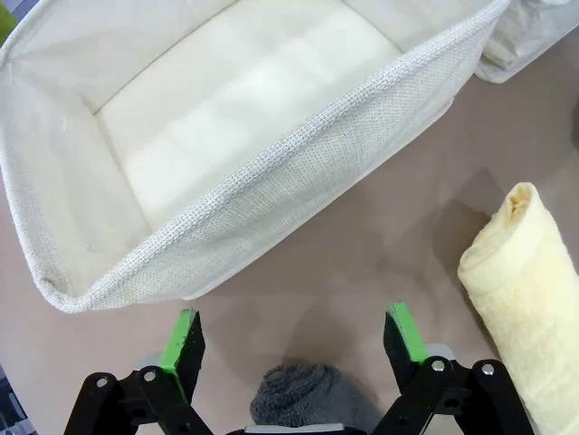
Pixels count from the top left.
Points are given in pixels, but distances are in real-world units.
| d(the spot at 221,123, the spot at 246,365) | 19.4cm |
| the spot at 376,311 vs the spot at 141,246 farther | The spot at 376,311 |
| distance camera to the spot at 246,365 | 23.7cm |
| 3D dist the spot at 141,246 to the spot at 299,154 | 6.7cm |
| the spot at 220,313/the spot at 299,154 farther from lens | The spot at 220,313 |
